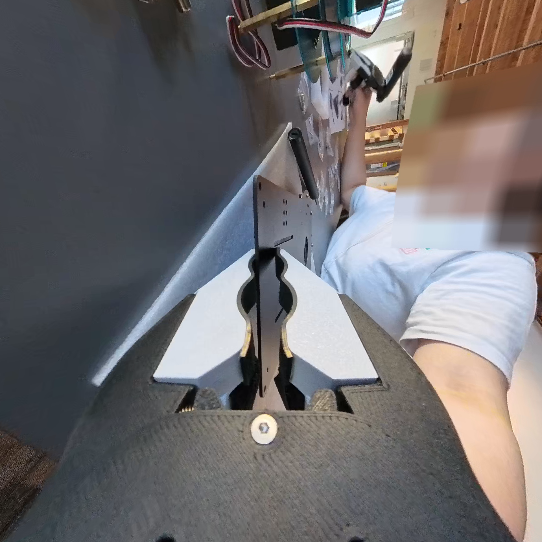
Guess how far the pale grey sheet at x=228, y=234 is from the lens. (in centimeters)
Somewhere near 16.7 centimeters.
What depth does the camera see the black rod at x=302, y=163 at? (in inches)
12.1 inches, roughly.
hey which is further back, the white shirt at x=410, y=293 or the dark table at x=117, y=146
The white shirt is deeper.
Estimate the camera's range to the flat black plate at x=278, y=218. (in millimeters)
I'd say 154 millimeters.
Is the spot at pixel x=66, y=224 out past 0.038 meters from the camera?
yes
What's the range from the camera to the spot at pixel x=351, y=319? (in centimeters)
Depth: 8.3 centimeters.
